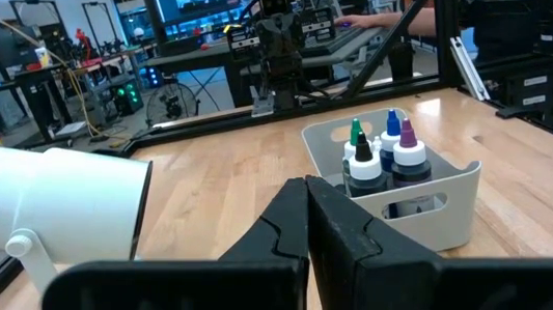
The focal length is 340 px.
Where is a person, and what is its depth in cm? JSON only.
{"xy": [502, 49], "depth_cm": 79.6}
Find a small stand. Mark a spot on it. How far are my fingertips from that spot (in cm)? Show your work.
Where the fingertips would meet: pixel (301, 185), depth ≈ 11.0 cm
Small stand: pixel (35, 260), depth ≈ 27.1 cm
Ahead = object depth - fingertip depth = 27.1 - 11.0 = 16.1 cm
Right of the fingertips ≈ -20.1 cm
Down from the fingertips ≈ 9.0 cm
Distance = sqrt(ahead^2 + right^2 + down^2) = sqrt(16.1^2 + (-20.1)^2 + 9.0^2) = 27.3 cm
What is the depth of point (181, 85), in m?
3.318
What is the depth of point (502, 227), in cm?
32.8
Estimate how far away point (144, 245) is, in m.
0.425
